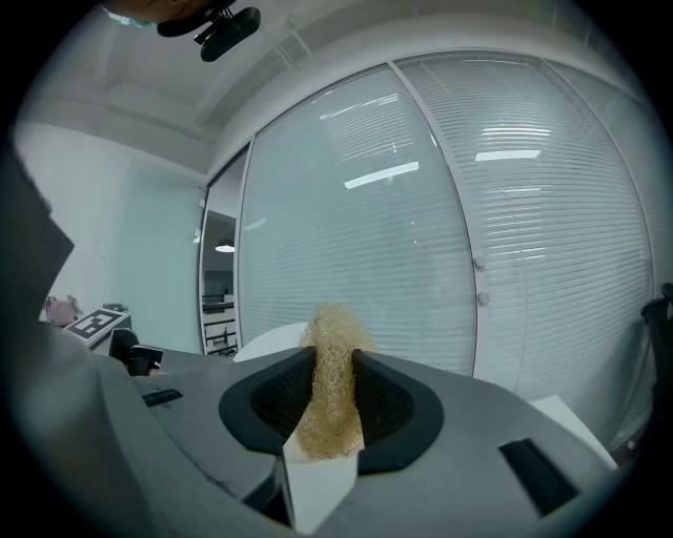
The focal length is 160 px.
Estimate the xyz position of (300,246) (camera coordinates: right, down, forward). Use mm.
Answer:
(-150, -86, 629)

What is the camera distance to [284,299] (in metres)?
0.651

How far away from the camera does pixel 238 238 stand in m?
0.877

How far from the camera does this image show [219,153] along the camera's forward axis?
4.451 feet

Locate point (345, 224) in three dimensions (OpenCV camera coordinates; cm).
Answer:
(2.9, -15.1, 54.0)

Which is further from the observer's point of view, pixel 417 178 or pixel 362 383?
pixel 417 178

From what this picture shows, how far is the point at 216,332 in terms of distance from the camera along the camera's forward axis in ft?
5.381

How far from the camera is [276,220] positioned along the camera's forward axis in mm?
718

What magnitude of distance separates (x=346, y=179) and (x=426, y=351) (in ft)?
2.084

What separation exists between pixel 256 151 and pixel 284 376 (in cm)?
135.4

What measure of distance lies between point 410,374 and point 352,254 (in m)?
0.462

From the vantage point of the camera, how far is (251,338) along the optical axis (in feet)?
2.480

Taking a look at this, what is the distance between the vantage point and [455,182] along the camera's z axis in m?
0.371

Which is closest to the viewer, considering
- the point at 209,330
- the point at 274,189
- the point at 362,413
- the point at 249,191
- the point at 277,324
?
the point at 362,413

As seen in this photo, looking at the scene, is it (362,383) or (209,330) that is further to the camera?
(209,330)

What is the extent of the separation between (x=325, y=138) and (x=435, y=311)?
833 mm

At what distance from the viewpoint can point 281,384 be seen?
0.068 metres
